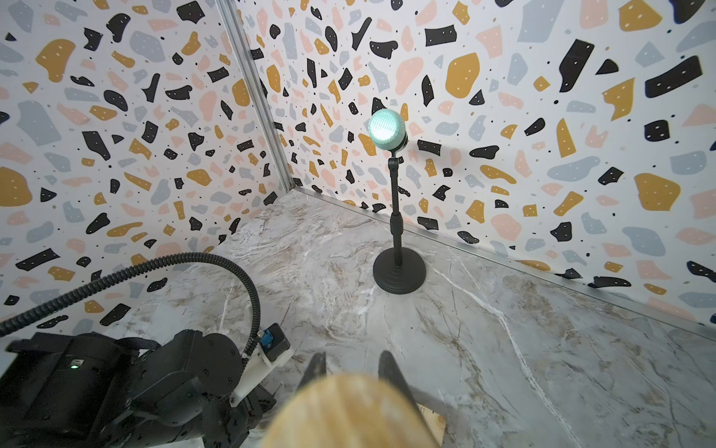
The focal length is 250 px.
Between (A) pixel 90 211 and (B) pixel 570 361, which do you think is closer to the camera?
(B) pixel 570 361

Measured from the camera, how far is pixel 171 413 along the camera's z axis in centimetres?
22.6

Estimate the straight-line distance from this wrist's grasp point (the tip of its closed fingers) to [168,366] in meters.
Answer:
0.21

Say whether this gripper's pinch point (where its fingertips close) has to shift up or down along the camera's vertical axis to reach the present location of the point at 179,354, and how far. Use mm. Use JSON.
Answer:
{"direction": "down", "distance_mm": 59}

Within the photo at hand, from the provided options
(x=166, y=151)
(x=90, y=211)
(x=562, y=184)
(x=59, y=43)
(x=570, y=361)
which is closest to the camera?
(x=570, y=361)

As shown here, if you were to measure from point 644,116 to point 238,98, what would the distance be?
0.84 metres

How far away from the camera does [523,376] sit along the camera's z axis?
15.01 inches

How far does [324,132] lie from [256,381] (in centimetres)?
57.0

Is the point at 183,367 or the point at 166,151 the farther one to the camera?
the point at 166,151

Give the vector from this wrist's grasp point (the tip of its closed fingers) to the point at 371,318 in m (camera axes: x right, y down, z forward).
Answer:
(0.036, 0.123, 0.394)

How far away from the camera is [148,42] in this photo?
1.812 feet

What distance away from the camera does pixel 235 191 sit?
0.80 meters

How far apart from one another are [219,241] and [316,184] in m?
0.35

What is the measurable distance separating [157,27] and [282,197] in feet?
1.59

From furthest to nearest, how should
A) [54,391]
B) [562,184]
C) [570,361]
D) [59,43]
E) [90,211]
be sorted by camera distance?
1. [90,211]
2. [59,43]
3. [562,184]
4. [570,361]
5. [54,391]

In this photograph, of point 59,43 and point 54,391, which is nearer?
point 54,391

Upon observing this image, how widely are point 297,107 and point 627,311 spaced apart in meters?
0.81

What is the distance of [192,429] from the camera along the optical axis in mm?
262

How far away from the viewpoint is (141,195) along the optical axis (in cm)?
61.5

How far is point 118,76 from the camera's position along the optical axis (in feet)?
1.75

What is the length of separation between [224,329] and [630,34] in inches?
30.11

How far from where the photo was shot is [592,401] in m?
0.35

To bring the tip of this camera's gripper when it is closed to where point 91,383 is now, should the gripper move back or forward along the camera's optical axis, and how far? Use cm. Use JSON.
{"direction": "forward", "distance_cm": 11.0}

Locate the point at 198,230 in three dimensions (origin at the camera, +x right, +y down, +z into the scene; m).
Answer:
(-0.455, 0.024, 0.743)

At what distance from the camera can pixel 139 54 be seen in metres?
0.55

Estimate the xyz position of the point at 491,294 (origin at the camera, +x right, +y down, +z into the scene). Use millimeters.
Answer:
(269, 130, 487)

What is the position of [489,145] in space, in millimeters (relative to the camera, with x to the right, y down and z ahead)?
(254, -134, 467)
